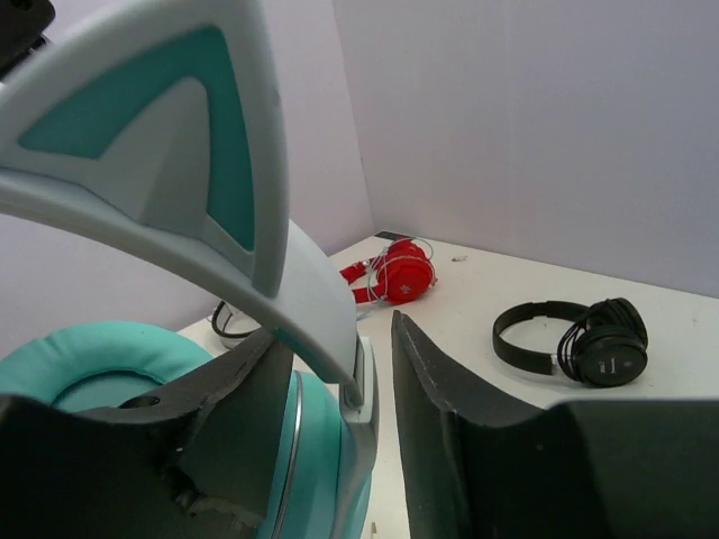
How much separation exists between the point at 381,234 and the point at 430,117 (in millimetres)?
313

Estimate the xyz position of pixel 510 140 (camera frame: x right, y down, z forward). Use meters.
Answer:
(0.242, -0.217, 0.705)

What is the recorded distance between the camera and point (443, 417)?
0.065 metres

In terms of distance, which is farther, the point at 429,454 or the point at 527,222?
the point at 527,222

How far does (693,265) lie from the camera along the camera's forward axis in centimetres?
57.9

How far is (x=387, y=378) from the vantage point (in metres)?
0.556

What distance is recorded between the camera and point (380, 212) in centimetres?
103.7

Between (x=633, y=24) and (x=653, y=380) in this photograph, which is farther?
(x=633, y=24)

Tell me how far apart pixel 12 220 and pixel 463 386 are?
760 mm

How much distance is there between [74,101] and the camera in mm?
57

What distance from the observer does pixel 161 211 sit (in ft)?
0.220

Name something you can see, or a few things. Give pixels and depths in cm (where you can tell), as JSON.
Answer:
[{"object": "cat ear", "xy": [169, 124], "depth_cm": 6.0}, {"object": "teal cup", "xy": [135, 372]}]

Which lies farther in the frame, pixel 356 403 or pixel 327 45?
pixel 327 45

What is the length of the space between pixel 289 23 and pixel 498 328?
68.0cm

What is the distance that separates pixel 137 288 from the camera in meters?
0.757

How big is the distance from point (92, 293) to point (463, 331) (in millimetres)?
593

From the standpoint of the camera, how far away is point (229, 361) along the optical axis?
99 millimetres

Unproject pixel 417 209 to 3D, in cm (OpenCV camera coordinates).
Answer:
(12.2, -14.2, 93.6)
